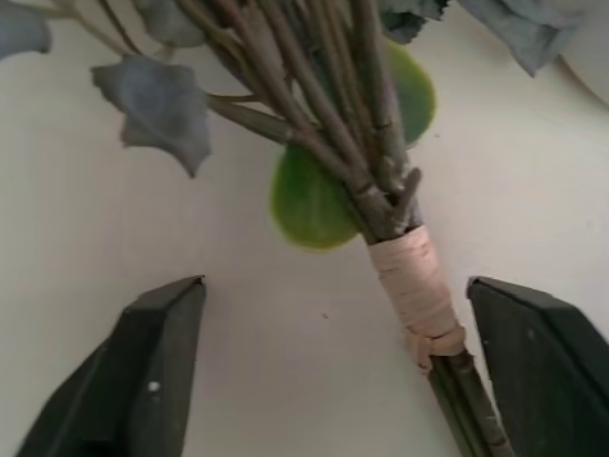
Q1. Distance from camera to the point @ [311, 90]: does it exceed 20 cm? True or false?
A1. False.

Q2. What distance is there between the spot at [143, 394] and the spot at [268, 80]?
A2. 5.6 cm.

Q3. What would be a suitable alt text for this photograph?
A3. A bundle of leafy stems bound with pale wrapping lies on a white surface near two dark gripper fingers.

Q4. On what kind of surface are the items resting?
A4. A plain white surface

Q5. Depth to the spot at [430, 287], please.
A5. 9.5 cm.

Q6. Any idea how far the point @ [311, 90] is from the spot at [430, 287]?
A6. 4.2 cm.

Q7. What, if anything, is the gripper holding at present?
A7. Nothing appears to be held; the fingers are open.

